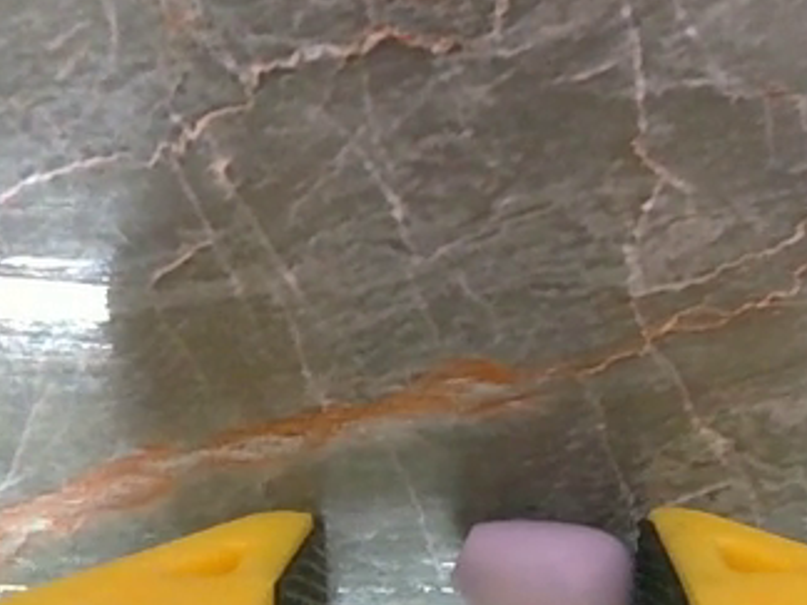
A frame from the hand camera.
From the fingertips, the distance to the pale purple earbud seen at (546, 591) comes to 9 mm.
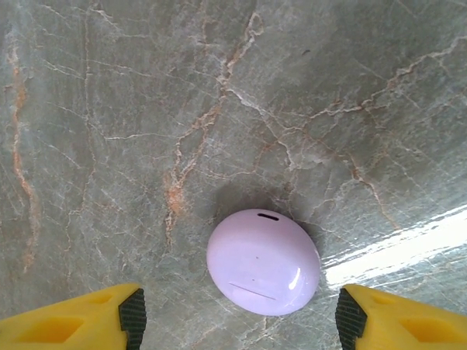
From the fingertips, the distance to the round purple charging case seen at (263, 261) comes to 26 mm.
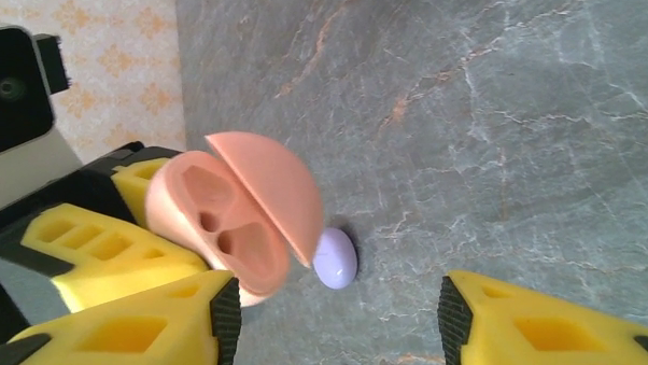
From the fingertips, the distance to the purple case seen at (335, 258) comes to 250 mm.
